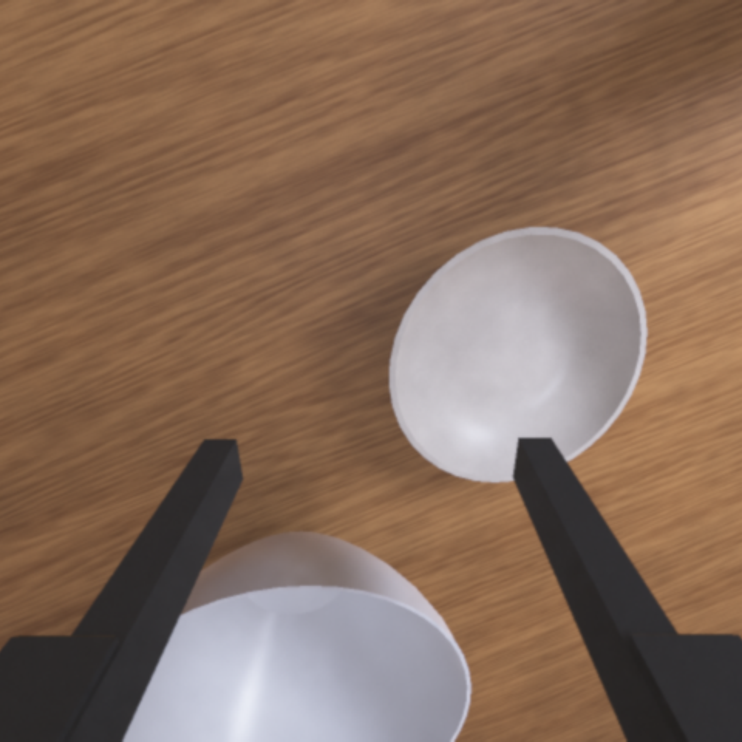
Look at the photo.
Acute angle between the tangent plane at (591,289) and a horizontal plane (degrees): 43
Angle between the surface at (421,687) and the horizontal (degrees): 65
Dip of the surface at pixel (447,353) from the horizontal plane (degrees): 0
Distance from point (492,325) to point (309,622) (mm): 218
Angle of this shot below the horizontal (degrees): 67
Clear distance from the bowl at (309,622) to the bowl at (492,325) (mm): 54
